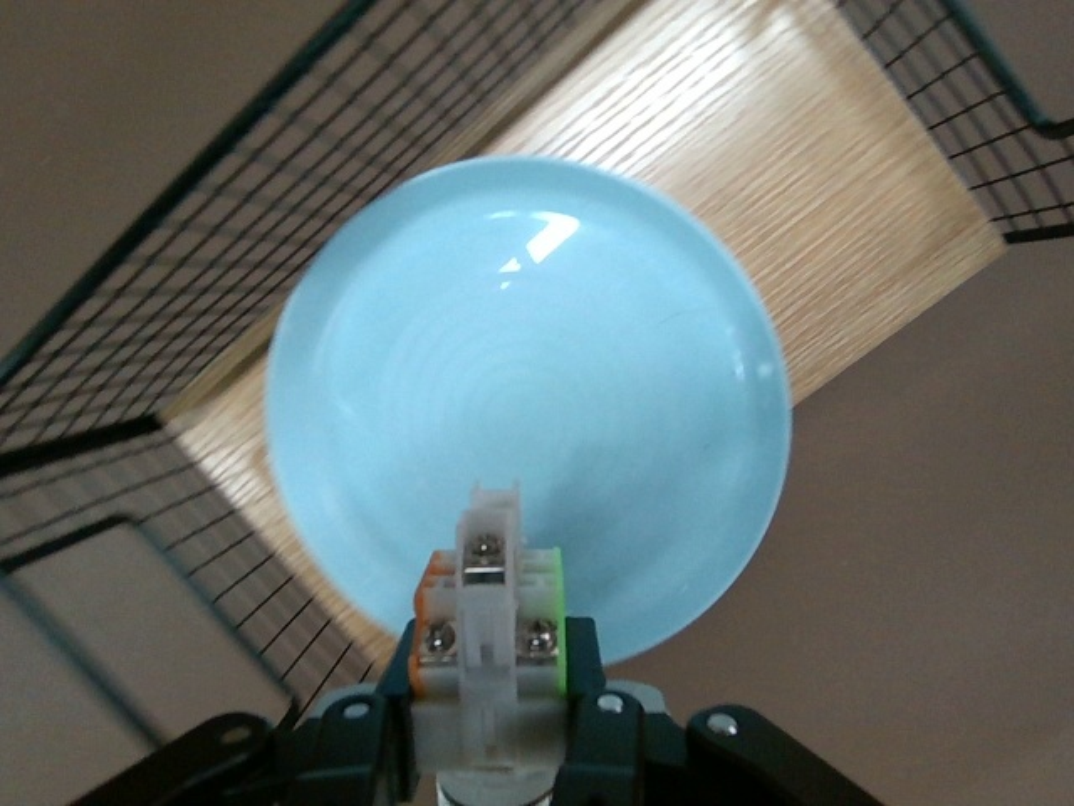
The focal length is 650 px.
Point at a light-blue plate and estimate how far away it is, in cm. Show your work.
Position in the image: (537, 378)
Endpoints: (268, 368), (790, 439)
Span in the image = sqrt((790 - 268)^2 + (439 - 368)^2) = 527 px
Physical span: about 17.9 cm
Distance from the camera = focal length * physical span / span in the image = 650 * 17.9 / 527 = 22.1 cm
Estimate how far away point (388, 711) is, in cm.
11.7
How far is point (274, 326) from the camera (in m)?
0.240
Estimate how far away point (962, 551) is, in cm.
40.6
